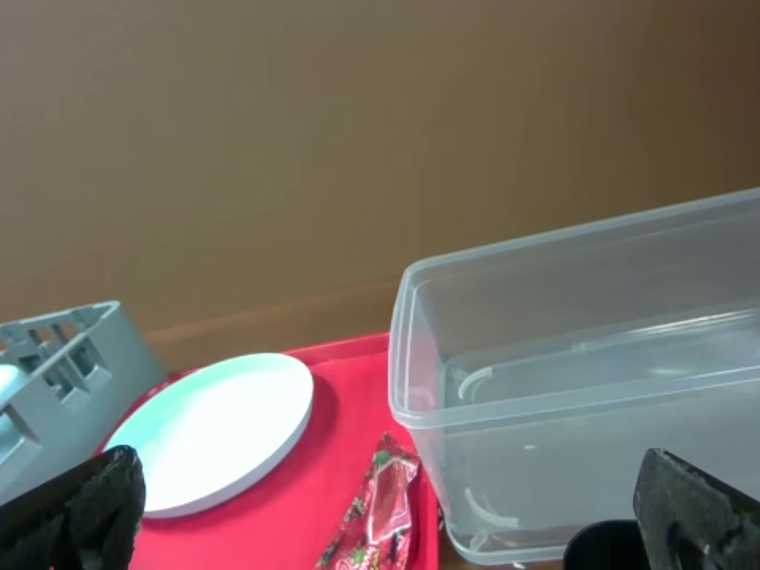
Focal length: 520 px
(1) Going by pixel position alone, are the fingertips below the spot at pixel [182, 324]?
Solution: Yes.
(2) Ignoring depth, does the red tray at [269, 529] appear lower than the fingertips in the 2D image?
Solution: Yes.
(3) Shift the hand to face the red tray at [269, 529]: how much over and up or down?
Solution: Needs 7.9 centimeters to the left and 21.2 centimeters down to point at the red tray.
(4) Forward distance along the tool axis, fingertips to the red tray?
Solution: 16.3 centimeters from the fingertips.
